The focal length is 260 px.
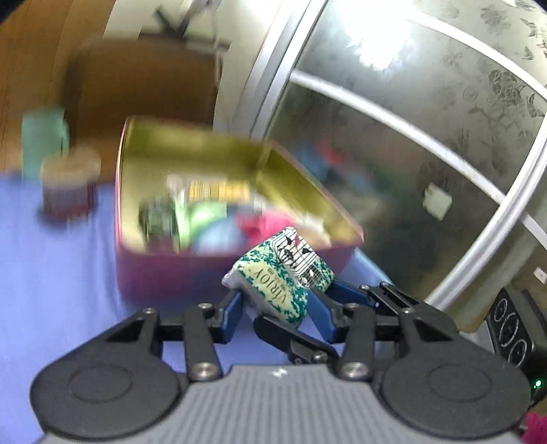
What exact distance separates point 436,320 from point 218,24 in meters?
0.63

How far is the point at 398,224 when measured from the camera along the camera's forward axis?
1.718ft

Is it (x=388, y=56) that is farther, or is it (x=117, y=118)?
(x=388, y=56)

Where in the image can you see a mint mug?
(43, 140)

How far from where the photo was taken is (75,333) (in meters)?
0.14

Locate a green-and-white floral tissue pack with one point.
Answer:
(279, 273)

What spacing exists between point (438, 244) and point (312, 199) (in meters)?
0.30

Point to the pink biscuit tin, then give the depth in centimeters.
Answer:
(178, 277), 19.5 centimeters

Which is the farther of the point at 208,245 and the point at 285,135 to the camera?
the point at 285,135

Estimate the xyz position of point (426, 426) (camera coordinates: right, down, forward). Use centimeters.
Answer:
(3.1, 4.1, 3.6)

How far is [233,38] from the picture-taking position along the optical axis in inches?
18.49

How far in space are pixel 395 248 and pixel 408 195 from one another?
12.5 centimetres

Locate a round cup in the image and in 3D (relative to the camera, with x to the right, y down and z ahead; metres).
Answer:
(70, 183), at (-0.229, -0.055, 0.206)

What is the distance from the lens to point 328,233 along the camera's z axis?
39.4 cm

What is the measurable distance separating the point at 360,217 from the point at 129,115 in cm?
54.5

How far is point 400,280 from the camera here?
55.0 centimetres

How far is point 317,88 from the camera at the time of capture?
548 mm

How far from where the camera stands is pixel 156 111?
43.0 centimetres

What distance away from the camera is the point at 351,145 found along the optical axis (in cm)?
54.2

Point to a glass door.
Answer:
(427, 154)

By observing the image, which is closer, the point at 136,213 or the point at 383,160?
the point at 136,213

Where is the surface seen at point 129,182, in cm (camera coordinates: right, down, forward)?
(-21.9, -7.4, 32.1)
